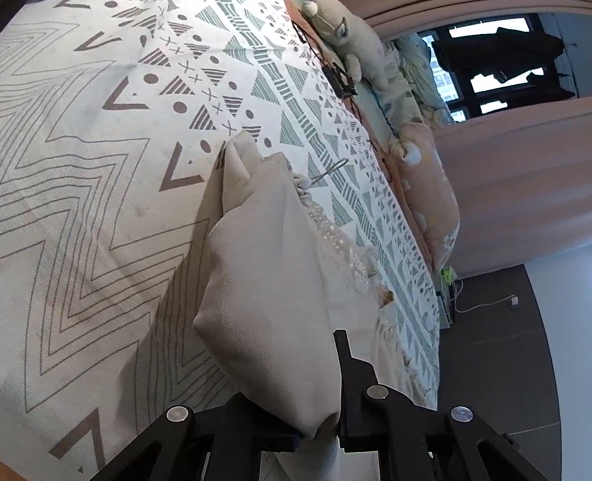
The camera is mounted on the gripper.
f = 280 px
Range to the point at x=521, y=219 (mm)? That's 1459mm.
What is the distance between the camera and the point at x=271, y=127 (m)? The point at x=271, y=127 sits about 0.359m away.
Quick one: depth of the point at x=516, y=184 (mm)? About 1346mm from the camera.
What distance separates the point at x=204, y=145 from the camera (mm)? It's roughly 227mm from the lens.
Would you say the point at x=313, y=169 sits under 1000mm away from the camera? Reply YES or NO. YES.
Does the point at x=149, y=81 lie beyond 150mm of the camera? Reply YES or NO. YES.
